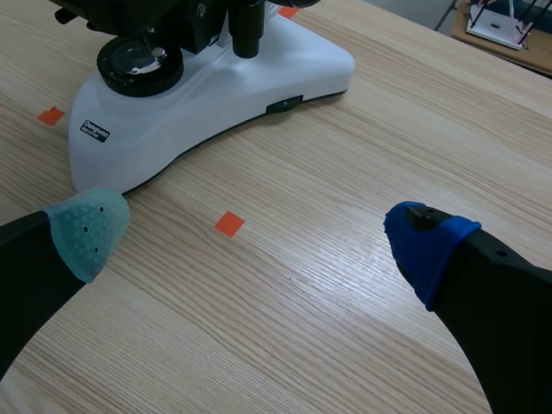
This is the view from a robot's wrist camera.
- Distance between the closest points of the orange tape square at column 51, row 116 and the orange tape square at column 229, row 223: 0.197 meters
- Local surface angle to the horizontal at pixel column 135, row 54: 6 degrees
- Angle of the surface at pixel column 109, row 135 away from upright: 70 degrees
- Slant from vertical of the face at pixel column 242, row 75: 63 degrees
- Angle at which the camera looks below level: 62 degrees
